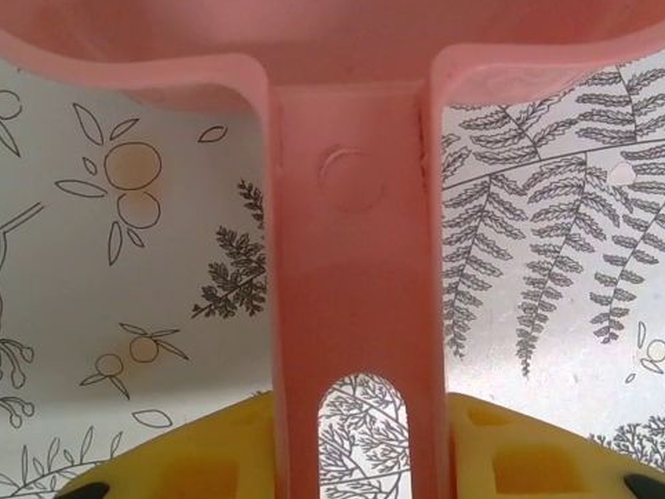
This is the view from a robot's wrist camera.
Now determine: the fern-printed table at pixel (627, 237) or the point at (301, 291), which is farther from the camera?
Probably the fern-printed table at pixel (627, 237).
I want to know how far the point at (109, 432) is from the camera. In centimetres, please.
About 13.4 centimetres from the camera.
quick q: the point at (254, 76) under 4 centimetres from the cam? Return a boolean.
False
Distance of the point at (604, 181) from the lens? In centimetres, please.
It's 12.8 centimetres away.
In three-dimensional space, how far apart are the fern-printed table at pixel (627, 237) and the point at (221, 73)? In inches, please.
4.2 inches
